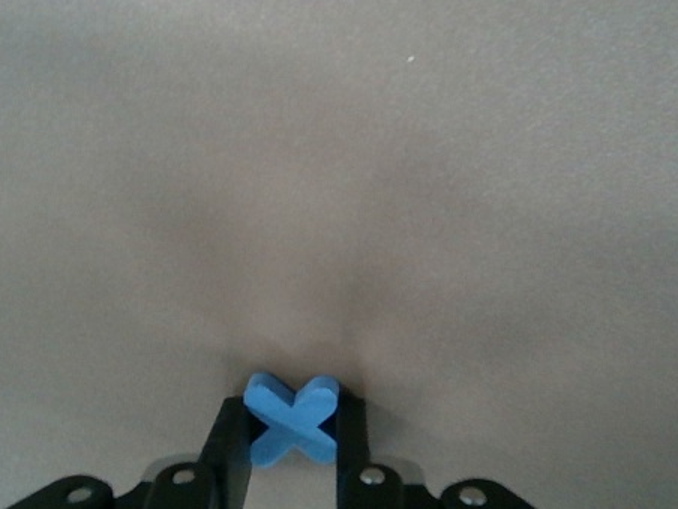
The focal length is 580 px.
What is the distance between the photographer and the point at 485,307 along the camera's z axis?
149mm

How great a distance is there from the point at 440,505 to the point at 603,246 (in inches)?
2.92

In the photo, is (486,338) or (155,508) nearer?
(155,508)

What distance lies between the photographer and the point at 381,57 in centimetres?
13.4

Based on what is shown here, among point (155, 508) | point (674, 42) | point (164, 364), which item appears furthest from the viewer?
point (164, 364)

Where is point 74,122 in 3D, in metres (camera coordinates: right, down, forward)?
(-0.065, -0.032, 0.140)

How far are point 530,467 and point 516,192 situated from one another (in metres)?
0.076

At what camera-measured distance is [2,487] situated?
0.167 metres

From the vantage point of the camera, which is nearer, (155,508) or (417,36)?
(155,508)

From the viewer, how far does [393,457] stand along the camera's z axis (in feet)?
0.527

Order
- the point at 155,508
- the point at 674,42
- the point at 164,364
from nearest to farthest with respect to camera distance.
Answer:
the point at 155,508 → the point at 674,42 → the point at 164,364

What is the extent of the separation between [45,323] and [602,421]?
150 millimetres

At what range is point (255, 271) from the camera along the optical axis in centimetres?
14.8

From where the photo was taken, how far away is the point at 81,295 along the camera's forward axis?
0.151 m

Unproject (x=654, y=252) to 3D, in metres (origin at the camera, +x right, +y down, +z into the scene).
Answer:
(0.078, 0.000, 0.144)

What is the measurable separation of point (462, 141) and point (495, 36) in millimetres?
25

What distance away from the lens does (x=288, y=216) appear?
0.144m

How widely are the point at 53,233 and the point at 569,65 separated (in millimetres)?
133

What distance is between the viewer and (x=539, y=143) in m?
0.138

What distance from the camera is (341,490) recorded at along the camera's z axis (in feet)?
0.394

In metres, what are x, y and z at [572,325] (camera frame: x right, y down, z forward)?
(0.059, 0.018, 0.149)

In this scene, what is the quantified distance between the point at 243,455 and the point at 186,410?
0.072ft
